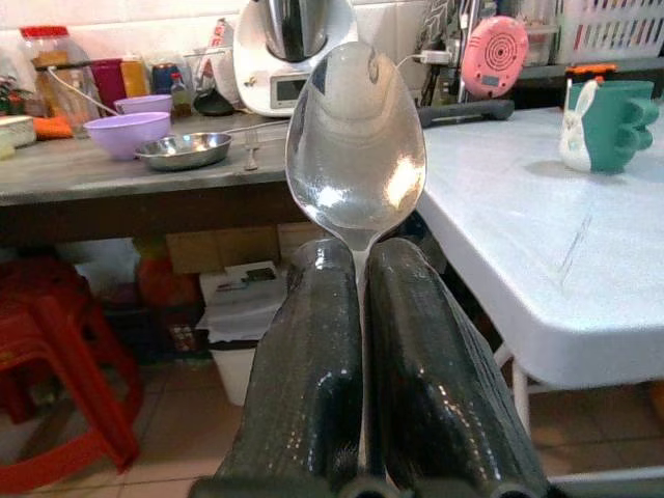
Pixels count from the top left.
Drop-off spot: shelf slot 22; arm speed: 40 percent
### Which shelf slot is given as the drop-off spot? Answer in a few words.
Shelf slot 22

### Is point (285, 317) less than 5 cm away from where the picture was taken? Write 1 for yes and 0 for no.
0

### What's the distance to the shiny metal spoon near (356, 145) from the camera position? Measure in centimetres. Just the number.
11.5

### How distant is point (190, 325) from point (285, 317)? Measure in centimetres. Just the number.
121.1

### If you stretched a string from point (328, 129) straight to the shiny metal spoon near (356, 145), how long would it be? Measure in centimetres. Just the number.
0.9

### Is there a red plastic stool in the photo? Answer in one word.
Yes

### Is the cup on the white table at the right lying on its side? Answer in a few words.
No, it is upright.

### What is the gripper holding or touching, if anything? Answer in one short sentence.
The gripper is holding a metal spoon.

